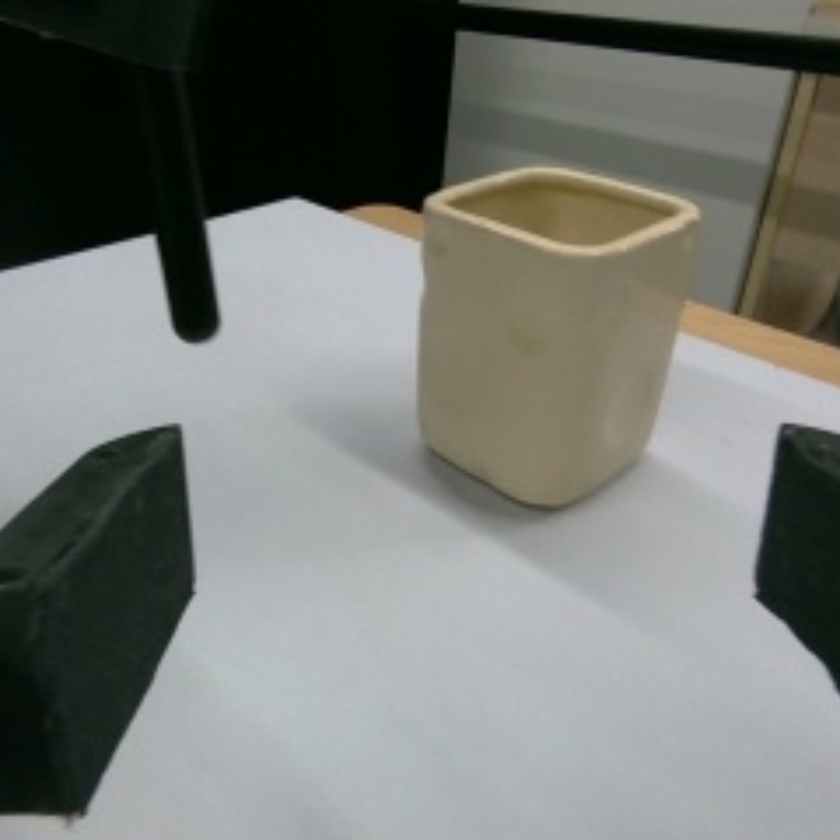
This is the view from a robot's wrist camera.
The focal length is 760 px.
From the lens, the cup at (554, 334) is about 0.245 metres away.
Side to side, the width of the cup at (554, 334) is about 0.095 metres.
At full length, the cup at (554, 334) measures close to 0.133 metres.
